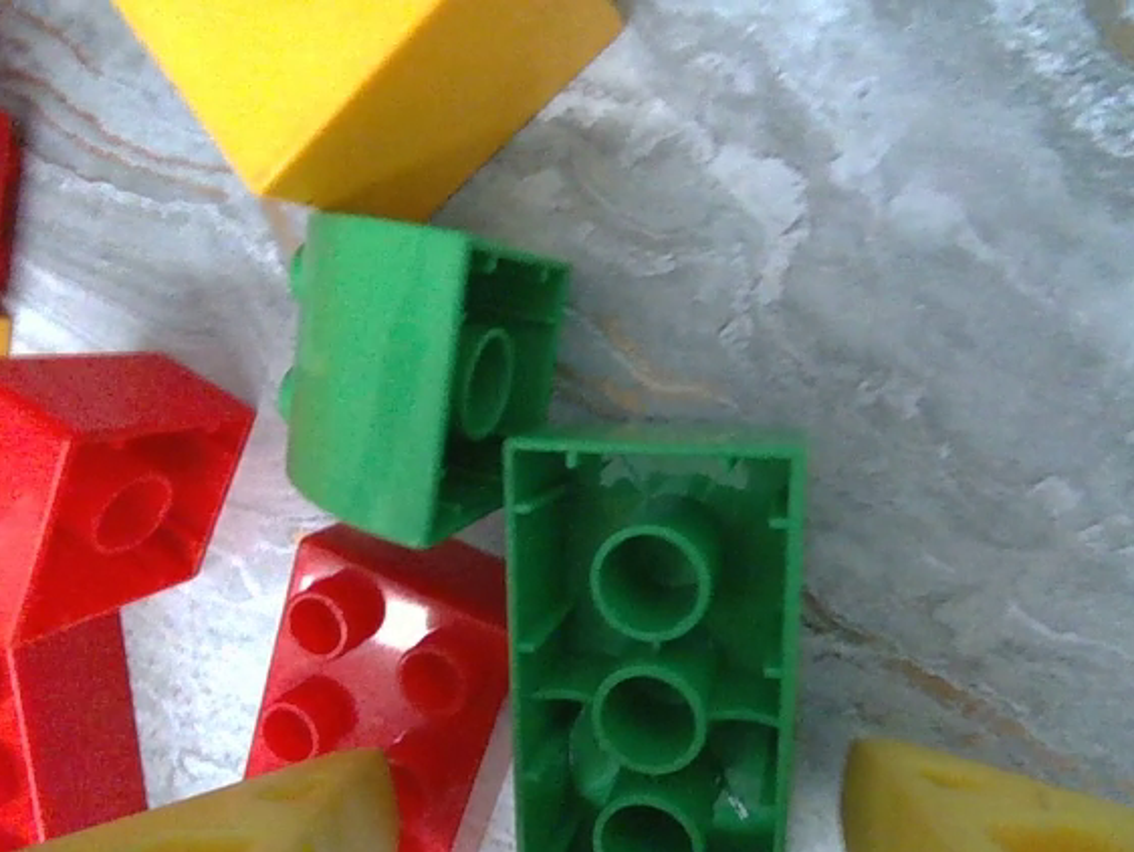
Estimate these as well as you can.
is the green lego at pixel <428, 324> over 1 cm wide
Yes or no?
yes
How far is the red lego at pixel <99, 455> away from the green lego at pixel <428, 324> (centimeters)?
5.0 cm
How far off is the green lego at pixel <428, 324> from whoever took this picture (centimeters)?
7.6 cm
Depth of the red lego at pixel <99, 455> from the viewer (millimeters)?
95 mm
